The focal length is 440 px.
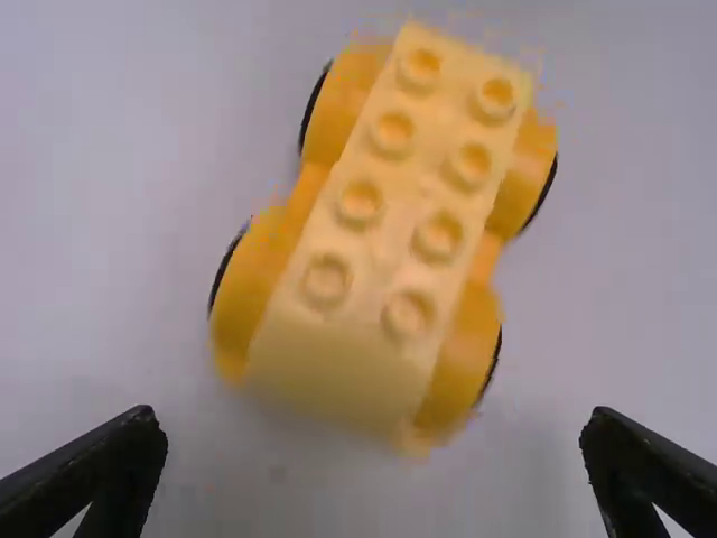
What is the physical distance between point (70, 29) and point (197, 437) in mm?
124

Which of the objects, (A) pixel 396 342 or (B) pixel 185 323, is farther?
(B) pixel 185 323

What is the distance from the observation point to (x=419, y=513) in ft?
0.35

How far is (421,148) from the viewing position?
0.286 ft

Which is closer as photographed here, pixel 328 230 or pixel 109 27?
pixel 328 230

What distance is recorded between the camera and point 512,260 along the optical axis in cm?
12.6

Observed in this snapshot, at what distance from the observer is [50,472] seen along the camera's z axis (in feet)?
0.21

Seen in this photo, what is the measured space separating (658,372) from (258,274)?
11.3 centimetres

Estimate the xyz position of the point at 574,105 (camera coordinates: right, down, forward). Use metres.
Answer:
(0.067, -0.055, 0.141)

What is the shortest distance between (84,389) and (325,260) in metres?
0.07

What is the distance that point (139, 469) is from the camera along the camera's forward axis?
0.09 meters

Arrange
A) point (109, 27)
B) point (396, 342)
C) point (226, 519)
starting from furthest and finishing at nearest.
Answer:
1. point (109, 27)
2. point (226, 519)
3. point (396, 342)

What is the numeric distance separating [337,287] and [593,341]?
83 millimetres

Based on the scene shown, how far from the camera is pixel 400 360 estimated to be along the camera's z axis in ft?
0.25

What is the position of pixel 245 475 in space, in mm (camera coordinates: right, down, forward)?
(-29, 49, 104)

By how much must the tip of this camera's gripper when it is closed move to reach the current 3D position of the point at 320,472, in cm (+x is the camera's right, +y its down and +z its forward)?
(-1.2, 1.4, 1.2)

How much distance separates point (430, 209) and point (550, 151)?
0.04 meters

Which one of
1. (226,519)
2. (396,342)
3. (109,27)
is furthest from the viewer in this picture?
(109,27)

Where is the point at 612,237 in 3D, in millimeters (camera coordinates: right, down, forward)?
(74, -11, 131)

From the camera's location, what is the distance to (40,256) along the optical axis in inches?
4.42

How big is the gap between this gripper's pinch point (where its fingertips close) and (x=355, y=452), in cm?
1.7

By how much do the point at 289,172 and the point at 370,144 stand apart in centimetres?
4.6

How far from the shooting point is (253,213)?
12.1 centimetres

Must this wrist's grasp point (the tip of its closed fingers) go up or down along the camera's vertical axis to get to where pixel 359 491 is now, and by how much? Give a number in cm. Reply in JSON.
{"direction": "down", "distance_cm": 1.9}

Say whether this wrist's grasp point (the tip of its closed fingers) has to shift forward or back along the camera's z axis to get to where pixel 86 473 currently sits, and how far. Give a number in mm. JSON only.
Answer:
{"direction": "back", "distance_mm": 24}

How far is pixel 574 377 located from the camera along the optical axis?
119 millimetres
